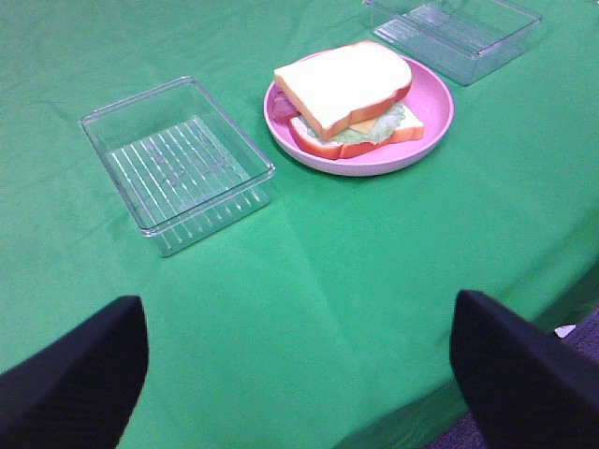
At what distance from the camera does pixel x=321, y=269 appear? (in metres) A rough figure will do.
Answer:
0.42 m
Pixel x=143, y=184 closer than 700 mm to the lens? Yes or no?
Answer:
yes
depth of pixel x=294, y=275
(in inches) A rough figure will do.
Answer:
16 in
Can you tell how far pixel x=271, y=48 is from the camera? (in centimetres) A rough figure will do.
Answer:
66 cm
